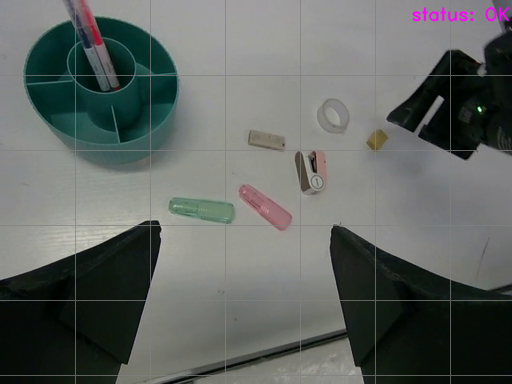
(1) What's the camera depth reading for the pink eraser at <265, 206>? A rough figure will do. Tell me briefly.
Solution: The pink eraser at <265, 206> sits 0.44 metres from the camera.
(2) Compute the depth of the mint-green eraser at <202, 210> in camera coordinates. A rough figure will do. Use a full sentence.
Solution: Along the camera's viewing axis, the mint-green eraser at <202, 210> is 0.41 metres out.
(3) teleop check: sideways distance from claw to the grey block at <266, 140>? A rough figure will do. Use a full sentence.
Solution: The side-to-side move that centers the gripper on the grey block at <266, 140> is 0.02 metres to the right.
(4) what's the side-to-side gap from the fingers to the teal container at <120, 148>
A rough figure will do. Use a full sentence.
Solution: For the fingers to line up with the teal container at <120, 148>, the hand should shift 0.14 metres to the left.
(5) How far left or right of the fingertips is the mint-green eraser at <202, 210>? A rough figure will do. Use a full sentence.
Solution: Measured left/right from the fingertips, the mint-green eraser at <202, 210> sits 0.07 metres to the left.
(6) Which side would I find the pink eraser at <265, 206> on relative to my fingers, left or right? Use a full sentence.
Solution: For alignment with the pink eraser at <265, 206>, the direction of travel is right.
